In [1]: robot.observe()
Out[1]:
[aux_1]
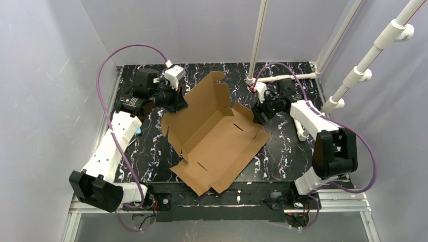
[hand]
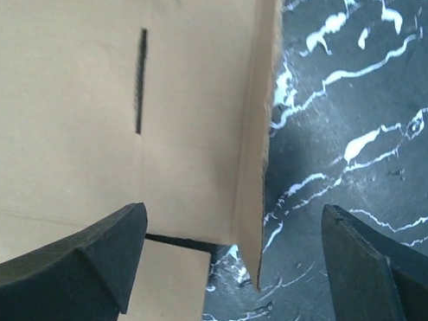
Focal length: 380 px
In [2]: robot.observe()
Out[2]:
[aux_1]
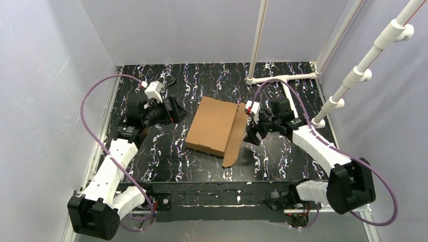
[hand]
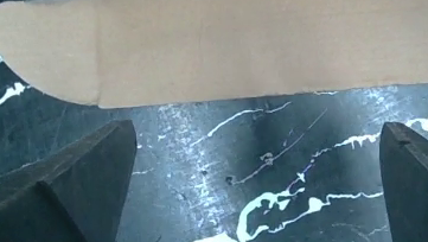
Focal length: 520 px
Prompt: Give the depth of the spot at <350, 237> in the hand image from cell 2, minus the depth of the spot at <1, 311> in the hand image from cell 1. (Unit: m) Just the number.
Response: 0.185

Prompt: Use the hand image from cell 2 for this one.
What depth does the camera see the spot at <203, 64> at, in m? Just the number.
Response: 0.261

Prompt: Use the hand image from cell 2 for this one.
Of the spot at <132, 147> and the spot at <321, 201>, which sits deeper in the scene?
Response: spot at <321, 201>

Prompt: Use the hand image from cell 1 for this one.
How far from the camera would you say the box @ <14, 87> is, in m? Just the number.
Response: 0.252

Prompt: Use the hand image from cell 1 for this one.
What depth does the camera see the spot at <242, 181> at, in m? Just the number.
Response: 0.239

